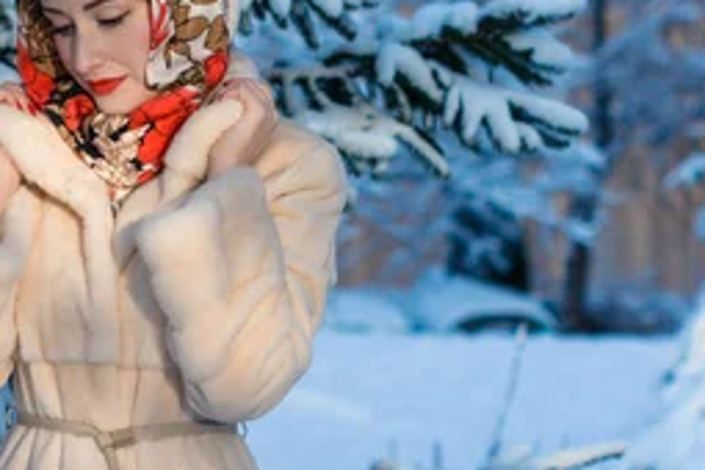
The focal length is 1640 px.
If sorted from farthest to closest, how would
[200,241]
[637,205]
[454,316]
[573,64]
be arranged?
[637,205]
[454,316]
[573,64]
[200,241]

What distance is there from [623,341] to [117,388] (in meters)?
11.7

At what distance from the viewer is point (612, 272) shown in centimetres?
3360

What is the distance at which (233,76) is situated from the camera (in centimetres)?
237

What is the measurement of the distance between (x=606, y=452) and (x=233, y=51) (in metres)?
1.69

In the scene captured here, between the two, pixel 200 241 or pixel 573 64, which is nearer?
pixel 200 241

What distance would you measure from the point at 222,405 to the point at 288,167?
14.3 inches

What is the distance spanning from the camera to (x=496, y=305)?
18.2 metres

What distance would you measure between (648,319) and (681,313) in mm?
402

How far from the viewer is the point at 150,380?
2294 millimetres

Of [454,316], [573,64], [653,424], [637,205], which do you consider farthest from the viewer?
[637,205]

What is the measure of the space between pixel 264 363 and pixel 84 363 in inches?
11.1

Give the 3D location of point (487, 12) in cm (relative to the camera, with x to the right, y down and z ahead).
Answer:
(31, -51, 380)

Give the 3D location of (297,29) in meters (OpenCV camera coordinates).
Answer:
(-0.13, -0.49, 3.96)

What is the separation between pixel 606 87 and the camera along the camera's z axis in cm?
1999

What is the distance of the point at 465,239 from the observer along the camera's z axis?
20.3 metres

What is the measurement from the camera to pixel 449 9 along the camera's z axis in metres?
3.81

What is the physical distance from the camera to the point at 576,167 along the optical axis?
19.8 meters

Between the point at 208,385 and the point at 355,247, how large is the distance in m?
20.8

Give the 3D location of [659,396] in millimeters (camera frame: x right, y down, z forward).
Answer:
(1566, 830, 8579)

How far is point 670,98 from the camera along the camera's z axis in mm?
20255

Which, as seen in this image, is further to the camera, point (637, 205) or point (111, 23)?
point (637, 205)

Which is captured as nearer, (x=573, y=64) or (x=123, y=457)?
(x=123, y=457)
